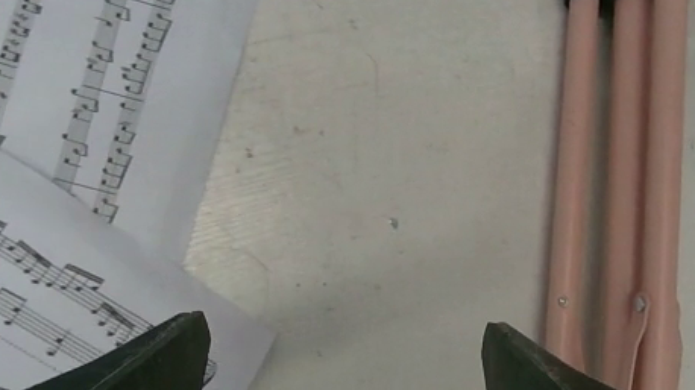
If I tell you to grab whichever is farther left in the image, which do you take, the sheets seen at x=47, y=75 or the legs seen at x=619, y=196?
The sheets
To grab the sheets seen at x=47, y=75 from the side while staying clear of the legs seen at x=619, y=196, approach from its right or left side, camera's view?
Left
